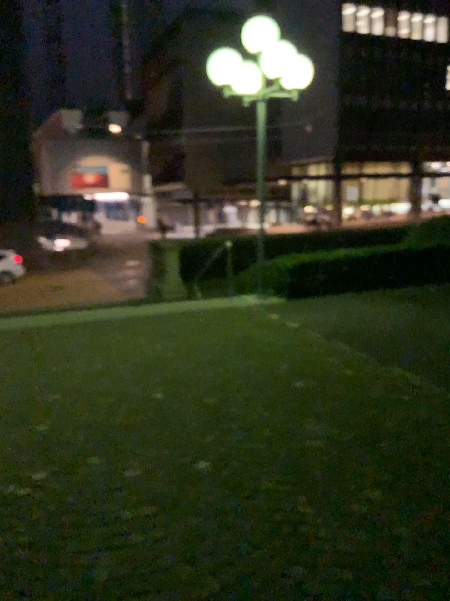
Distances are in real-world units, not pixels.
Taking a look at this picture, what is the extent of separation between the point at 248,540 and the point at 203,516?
29 cm

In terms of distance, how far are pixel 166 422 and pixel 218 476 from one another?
855 mm

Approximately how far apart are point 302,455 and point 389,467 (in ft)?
1.66

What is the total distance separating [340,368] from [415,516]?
2273 millimetres

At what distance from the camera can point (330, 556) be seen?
2240mm

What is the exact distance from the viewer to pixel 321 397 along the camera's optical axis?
4059 millimetres

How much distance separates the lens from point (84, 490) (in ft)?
9.22

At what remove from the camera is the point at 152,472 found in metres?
3.00

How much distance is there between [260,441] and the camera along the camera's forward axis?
3330 mm

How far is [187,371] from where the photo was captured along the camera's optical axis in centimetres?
484

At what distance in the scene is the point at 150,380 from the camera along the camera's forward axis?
4.60 metres

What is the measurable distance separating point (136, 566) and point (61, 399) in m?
2.20

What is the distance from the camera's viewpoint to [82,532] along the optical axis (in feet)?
8.02

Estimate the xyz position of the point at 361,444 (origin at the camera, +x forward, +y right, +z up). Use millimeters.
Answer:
(3256, 876, -957)

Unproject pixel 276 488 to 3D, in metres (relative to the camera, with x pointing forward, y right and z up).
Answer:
(2.78, 0.29, -1.06)

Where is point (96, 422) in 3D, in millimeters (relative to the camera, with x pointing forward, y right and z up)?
(3703, -931, -935)

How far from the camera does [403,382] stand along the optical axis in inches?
171
